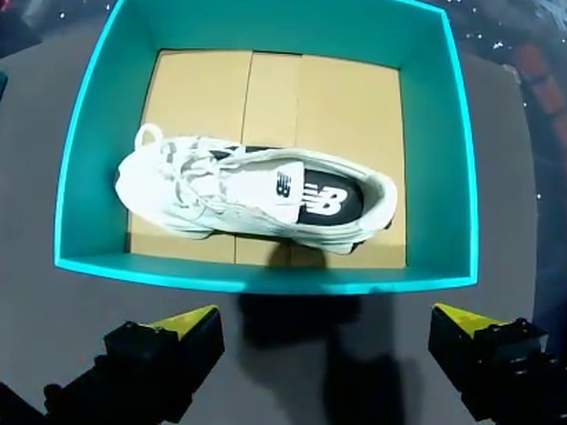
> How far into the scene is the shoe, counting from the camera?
24.3 centimetres
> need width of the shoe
7.3 centimetres
